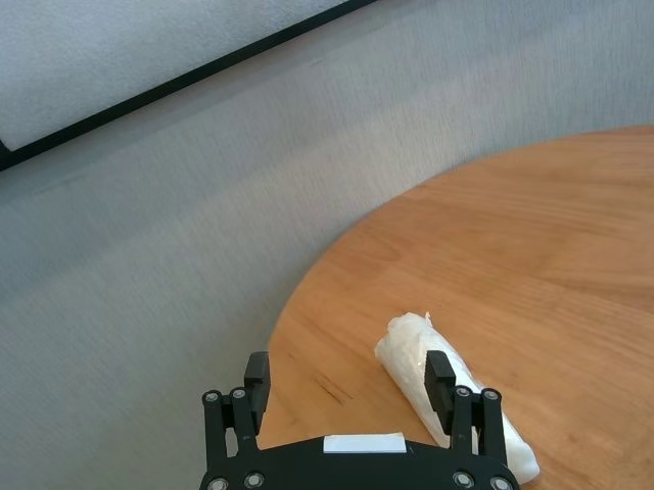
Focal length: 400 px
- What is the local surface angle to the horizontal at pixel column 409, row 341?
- 10 deg
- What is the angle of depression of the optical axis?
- 29 deg
